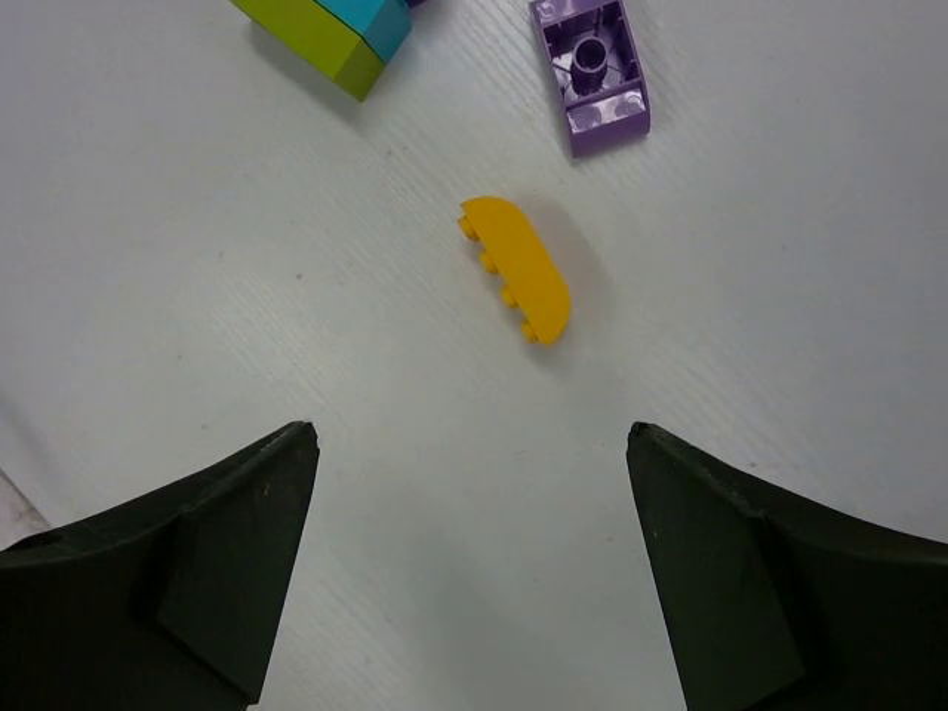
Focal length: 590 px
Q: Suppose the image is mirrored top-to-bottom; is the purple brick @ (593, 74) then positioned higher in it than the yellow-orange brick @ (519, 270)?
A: No.
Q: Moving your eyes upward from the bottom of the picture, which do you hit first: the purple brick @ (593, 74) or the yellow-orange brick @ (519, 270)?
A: The yellow-orange brick.
